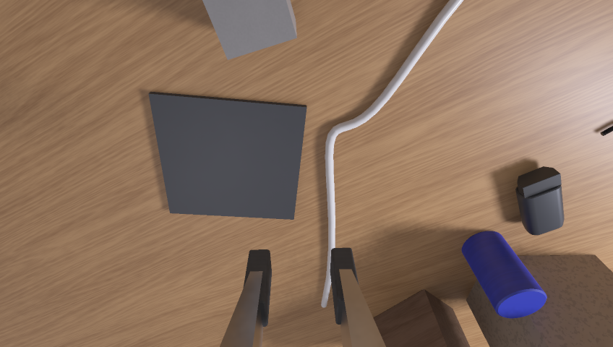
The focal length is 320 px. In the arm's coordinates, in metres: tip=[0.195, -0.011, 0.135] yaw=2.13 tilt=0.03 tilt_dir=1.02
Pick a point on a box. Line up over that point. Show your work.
Box: at (564, 308)
Where the gripper would land: (297, 156)
Offset right in the picture: about 0.190 m
Offset up in the picture: about -0.105 m
Picture right, in the arm's axes = (cos(yaw), sin(yaw)) = (cos(2.13), sin(2.13)) = (-0.531, 0.848)
Picture up, in the arm's axes = (-sin(yaw), cos(yaw)) = (-0.848, -0.531)
Move = offset right * picture right + offset up * picture up = 0.190 * (-0.531, 0.848) + (-0.105) * (-0.848, -0.531) = (-0.012, 0.217) m
New position = tip + move = (0.195, -0.011) + (-0.012, 0.217) = (0.183, 0.206) m
Distance to move = sqrt((-0.012)^2 + 0.217^2) = 0.217 m
Lined up already (within 0.02 m)? 0.217 >= 0.02, so no
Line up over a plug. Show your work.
Plug: at (541, 200)
Where the gripper would land: (297, 156)
Offset right in the picture: about 0.164 m
Offset up in the picture: about -0.032 m
Picture right, in the arm's axes = (cos(yaw), sin(yaw)) = (cos(2.13), sin(2.13)) = (-0.531, 0.848)
Picture up, in the arm's axes = (-sin(yaw), cos(yaw)) = (-0.848, -0.531)
Move = offset right * picture right + offset up * picture up = 0.164 * (-0.531, 0.848) + (-0.032) * (-0.848, -0.531) = (-0.060, 0.156) m
New position = tip + move = (0.195, -0.011) + (-0.060, 0.156) = (0.135, 0.145) m
Distance to move = sqrt((-0.060)^2 + 0.156^2) = 0.167 m
Lined up already (within 0.02 m)? 0.167 >= 0.02, so no
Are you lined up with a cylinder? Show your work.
Cylinder: at (502, 275)
Where the gripper would land: (297, 156)
Offset right in the picture: about 0.140 m
Offset up in the picture: about -0.077 m
Picture right, in the arm's axes = (cos(yaw), sin(yaw)) = (cos(2.13), sin(2.13)) = (-0.531, 0.848)
Picture up, in the arm's axes = (-sin(yaw), cos(yaw)) = (-0.848, -0.531)
Move = offset right * picture right + offset up * picture up = 0.140 * (-0.531, 0.848) + (-0.077) * (-0.848, -0.531) = (-0.009, 0.160) m
New position = tip + move = (0.195, -0.011) + (-0.009, 0.160) = (0.186, 0.149) m
Distance to move = sqrt((-0.009)^2 + 0.160^2) = 0.160 m
Lined up (within 0.02 m)? 0.160 >= 0.02, so no
